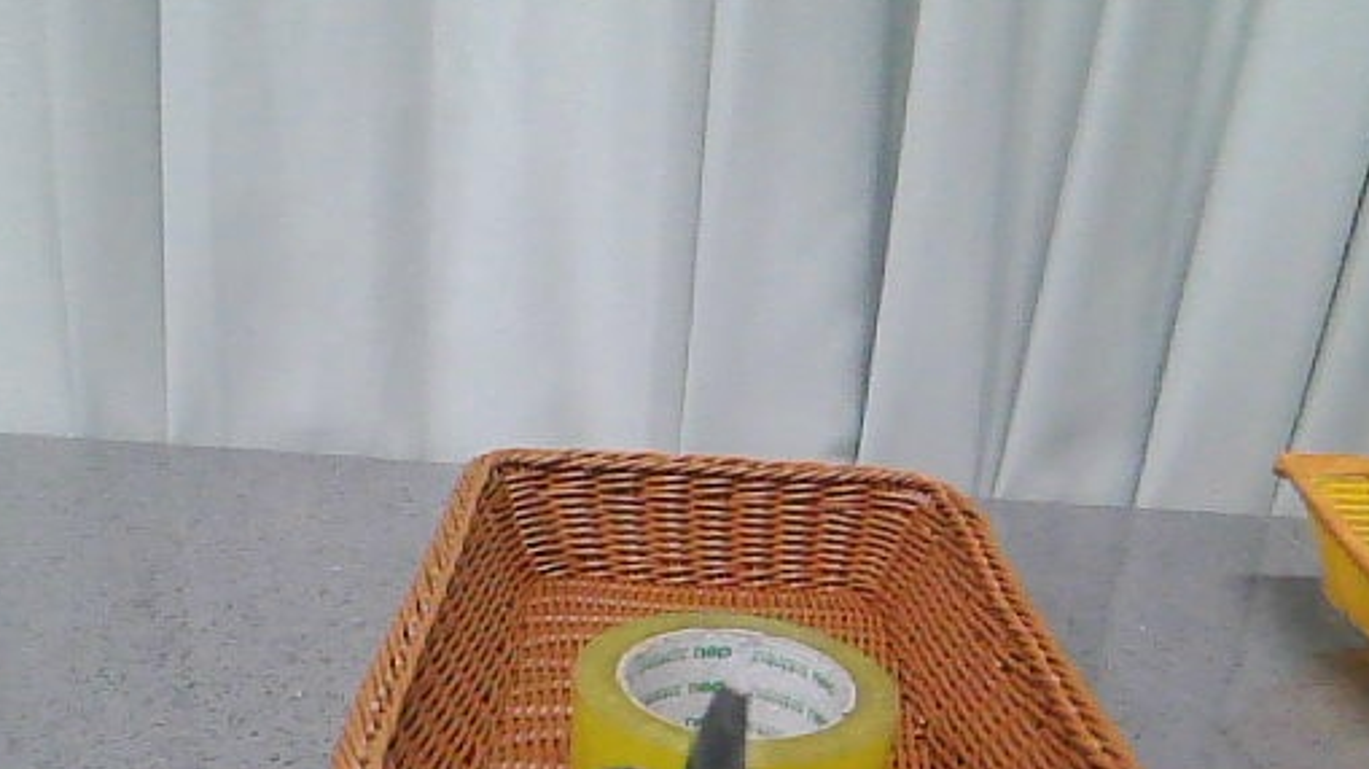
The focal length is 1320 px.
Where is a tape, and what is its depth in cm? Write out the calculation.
Pixel: (824, 705)
Endpoints: (574, 698), (891, 739)
Span in the image = √((891 − 574)² + (739 − 698)²) = 320 px
True span ≈ 10.2 cm
Distance = focal length × true span / span in the image = 1320 × 10.2 / 320 = 42.1 cm
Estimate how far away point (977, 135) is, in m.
0.76
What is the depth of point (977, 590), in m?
0.55
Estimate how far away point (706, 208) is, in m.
0.77
